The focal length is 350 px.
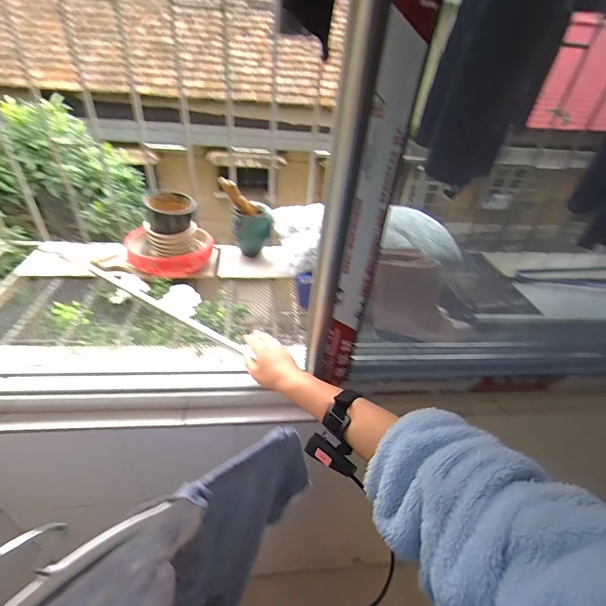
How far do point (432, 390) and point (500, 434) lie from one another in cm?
20.4

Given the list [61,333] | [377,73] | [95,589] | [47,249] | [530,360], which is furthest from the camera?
[47,249]

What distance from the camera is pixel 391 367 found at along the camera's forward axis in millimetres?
639

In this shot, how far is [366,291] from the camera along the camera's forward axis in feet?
1.588

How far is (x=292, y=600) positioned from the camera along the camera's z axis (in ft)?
3.297

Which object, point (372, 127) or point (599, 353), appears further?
point (599, 353)

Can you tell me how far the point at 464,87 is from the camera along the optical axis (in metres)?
1.010

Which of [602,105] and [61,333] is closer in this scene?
[61,333]

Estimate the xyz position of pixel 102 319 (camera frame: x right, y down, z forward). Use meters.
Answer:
(-0.462, 0.038, 0.812)

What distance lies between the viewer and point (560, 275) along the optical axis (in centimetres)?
113.3

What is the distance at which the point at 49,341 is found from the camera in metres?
0.716

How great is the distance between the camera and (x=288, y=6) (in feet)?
1.438

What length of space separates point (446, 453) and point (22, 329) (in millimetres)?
858

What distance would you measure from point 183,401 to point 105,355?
0.704ft

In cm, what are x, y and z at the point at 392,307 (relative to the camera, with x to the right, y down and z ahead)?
(20.5, 1.0, 81.0)

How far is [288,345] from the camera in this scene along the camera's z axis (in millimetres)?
769

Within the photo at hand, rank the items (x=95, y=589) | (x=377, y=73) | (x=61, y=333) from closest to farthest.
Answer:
(x=95, y=589) → (x=377, y=73) → (x=61, y=333)

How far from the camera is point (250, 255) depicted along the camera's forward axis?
41.38 inches

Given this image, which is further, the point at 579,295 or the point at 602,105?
the point at 579,295

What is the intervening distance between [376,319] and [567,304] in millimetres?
653

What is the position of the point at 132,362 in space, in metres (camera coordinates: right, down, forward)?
(-0.338, 0.118, 0.700)

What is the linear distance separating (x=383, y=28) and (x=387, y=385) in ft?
1.680

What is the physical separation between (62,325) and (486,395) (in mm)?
897
